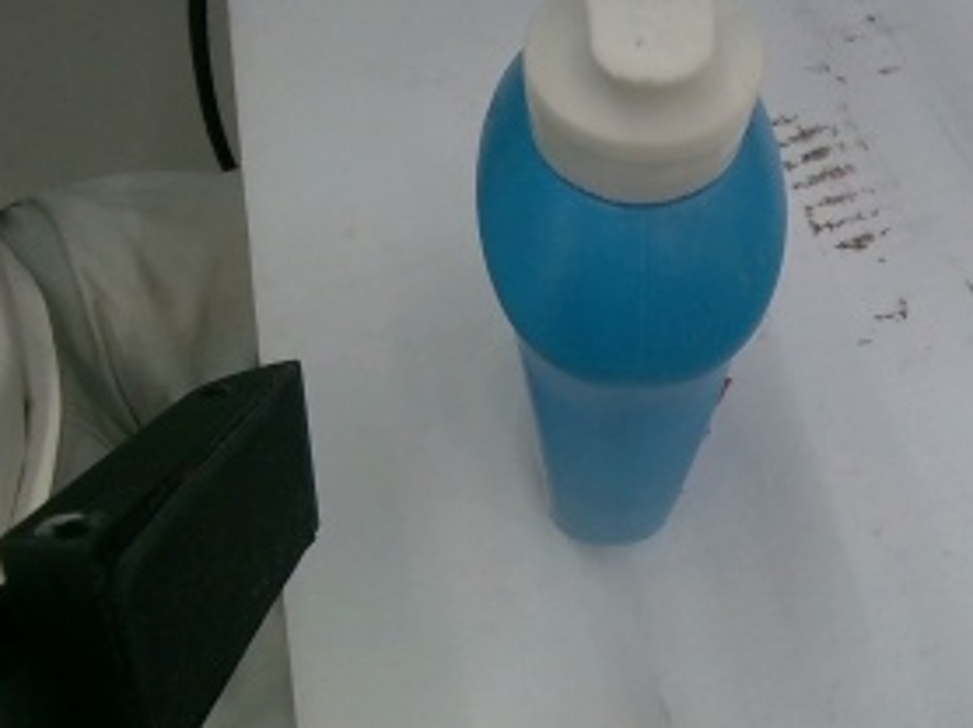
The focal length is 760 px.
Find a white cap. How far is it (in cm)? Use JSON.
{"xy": [642, 54], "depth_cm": 8.9}
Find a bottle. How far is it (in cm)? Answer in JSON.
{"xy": [628, 166], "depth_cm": 10.0}
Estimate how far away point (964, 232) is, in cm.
31.0
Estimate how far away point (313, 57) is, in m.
0.347
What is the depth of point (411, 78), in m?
0.342
